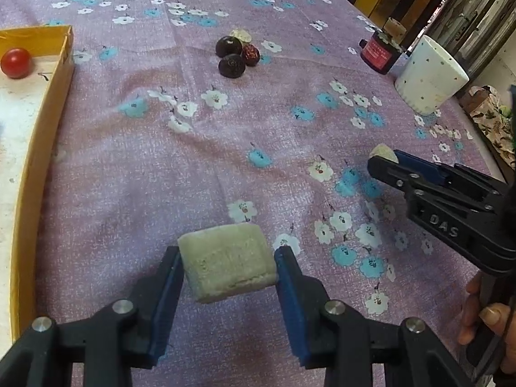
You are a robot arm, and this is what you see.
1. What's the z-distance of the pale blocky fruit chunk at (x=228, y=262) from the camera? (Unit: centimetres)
Its depth is about 10.0 centimetres.
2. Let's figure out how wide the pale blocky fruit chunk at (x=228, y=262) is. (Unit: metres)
I'd say 0.035 metres.
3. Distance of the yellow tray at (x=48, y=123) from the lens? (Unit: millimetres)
Roughly 159 millimetres.
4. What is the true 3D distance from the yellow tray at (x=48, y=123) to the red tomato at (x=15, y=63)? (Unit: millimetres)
Approximately 99 millimetres.
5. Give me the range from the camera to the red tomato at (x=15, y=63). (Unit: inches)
I'd estimate 7.1 inches.
